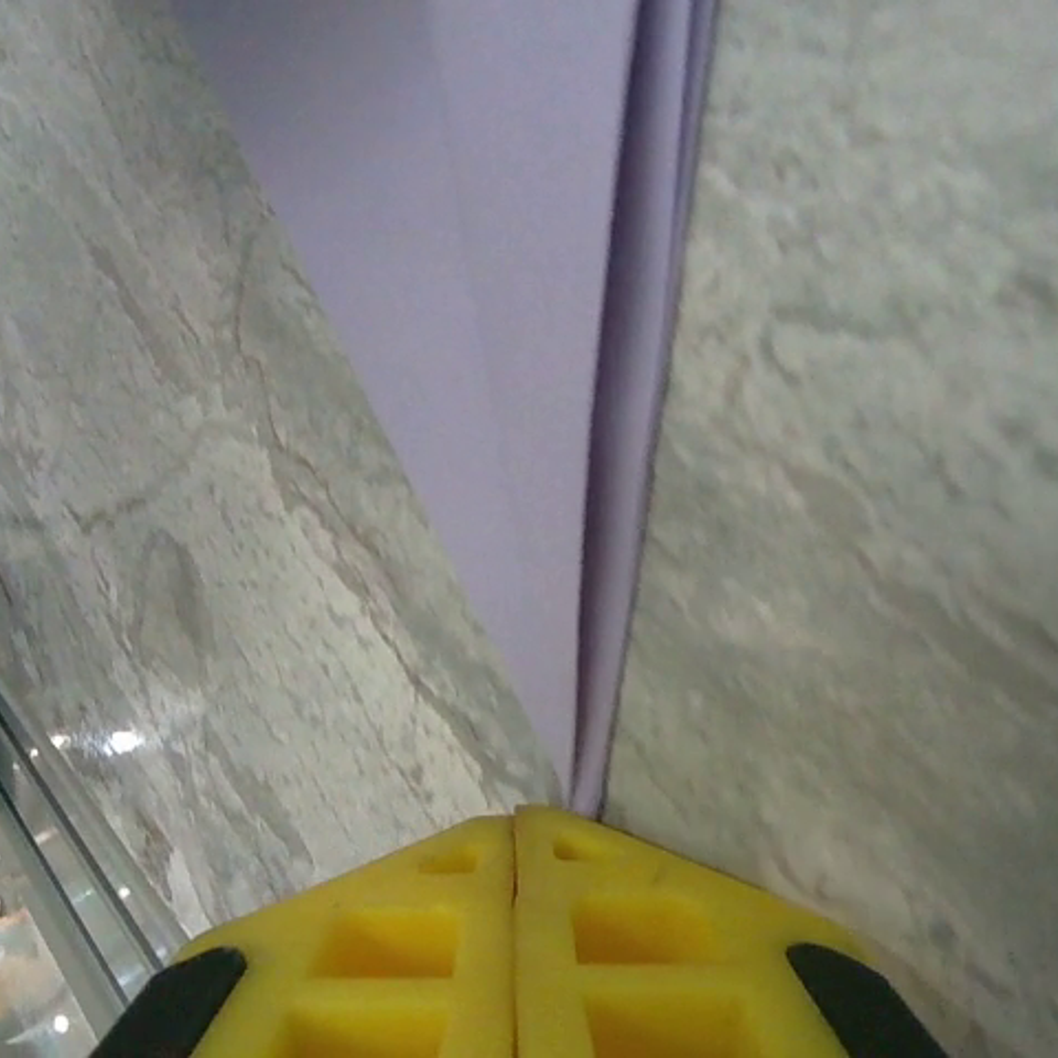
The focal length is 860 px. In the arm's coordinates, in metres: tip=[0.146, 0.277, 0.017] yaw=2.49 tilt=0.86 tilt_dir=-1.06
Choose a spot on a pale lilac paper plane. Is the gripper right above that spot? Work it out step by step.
Pale lilac paper plane: pixel (444, 148)
Spot straight below the gripper: (539, 844)
Offset right in the image ≈ -0.010 m
Offset up in the image ≈ 0.076 m
Image right, in the arm's axes = (cos(yaw), sin(yaw)) = (cos(2.49), sin(2.49)) = (-0.795, 0.606)
Image up, in the arm's axes = (-sin(yaw), cos(yaw)) = (-0.606, -0.795)
Move = offset right × image right + offset up × image up = -0.010 × (-0.795, 0.606) + 0.076 × (-0.606, -0.795) = (-0.038, -0.066) m
Target = tip + move = (0.146, 0.277) + (-0.038, -0.066) = (0.108, 0.211) m
Length of the move = √((-0.038)² + (-0.066)²) = 0.076 m
Lined up (within 0.02 m)? 0.076 ≥ 0.02, so no
